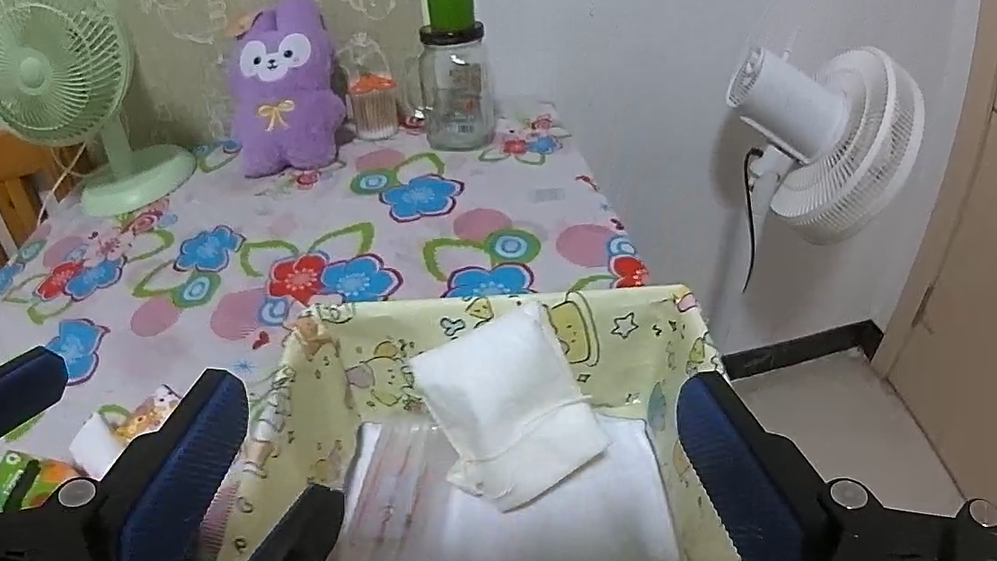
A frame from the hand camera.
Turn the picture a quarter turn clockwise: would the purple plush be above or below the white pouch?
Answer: above
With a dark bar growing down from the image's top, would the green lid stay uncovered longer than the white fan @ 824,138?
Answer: no
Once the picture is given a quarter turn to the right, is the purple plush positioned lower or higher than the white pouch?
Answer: higher
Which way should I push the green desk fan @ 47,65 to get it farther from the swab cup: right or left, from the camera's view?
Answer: left
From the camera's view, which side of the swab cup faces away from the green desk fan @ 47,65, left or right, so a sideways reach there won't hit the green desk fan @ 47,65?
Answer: right
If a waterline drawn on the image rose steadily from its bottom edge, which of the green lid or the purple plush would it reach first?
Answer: the purple plush
